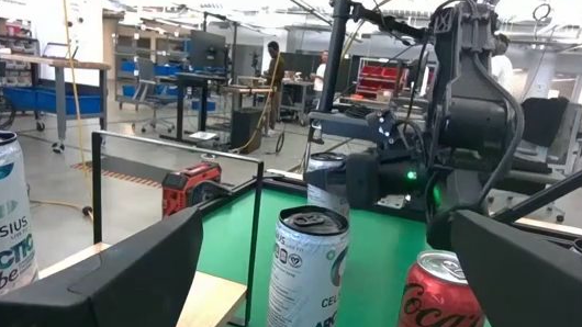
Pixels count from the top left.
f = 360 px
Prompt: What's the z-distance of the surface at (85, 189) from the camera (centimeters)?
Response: 308.6 cm

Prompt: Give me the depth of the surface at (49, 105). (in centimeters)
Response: 382.1 cm

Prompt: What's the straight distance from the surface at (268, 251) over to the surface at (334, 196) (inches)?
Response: 6.1 in

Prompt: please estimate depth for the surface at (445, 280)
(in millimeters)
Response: 261 mm

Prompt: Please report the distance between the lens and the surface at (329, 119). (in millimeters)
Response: 1248 mm

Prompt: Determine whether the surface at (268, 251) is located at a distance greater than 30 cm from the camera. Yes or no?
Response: Yes

